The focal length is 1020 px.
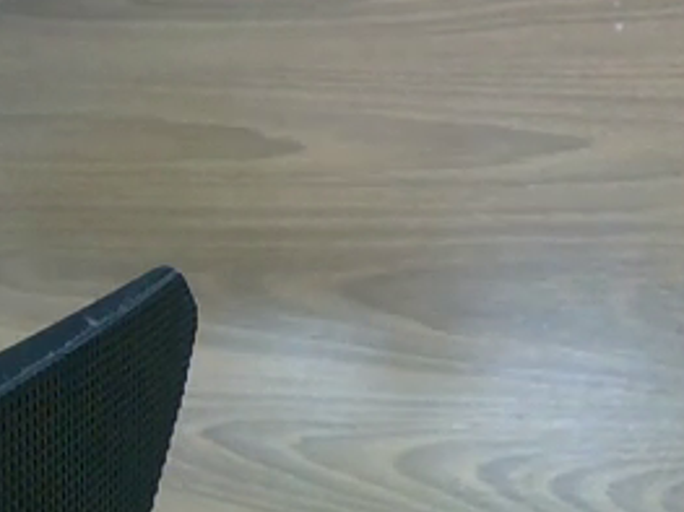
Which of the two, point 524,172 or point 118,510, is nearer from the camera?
point 118,510

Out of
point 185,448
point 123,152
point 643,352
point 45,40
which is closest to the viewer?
point 643,352

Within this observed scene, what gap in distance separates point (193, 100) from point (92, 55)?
7.6 cm

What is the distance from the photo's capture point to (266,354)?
0.452 metres

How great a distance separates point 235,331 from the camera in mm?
462

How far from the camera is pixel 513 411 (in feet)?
1.288

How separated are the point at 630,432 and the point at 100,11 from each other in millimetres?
358

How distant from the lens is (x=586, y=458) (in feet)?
1.230

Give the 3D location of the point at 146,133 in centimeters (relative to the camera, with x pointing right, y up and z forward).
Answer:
(-9.4, 6.1, 51.9)

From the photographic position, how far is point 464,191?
42.9 centimetres

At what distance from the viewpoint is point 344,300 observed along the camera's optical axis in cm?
44.1

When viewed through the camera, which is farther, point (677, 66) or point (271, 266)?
point (271, 266)

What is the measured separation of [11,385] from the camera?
0.108 metres

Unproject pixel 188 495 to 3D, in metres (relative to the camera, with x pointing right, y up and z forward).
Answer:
(-0.061, -0.098, 0.450)

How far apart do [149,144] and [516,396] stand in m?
0.229

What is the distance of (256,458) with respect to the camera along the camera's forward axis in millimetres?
441

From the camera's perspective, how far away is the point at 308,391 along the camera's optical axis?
437 millimetres

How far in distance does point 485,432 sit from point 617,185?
0.109 meters

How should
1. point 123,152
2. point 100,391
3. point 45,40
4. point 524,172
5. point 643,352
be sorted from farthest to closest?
point 45,40 → point 123,152 → point 524,172 → point 643,352 → point 100,391

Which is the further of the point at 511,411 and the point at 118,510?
the point at 511,411

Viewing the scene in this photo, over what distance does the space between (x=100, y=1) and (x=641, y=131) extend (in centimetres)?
30.9

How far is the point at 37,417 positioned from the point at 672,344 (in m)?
0.301

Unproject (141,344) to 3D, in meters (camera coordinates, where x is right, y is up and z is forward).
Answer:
(-0.025, -0.011, 0.139)
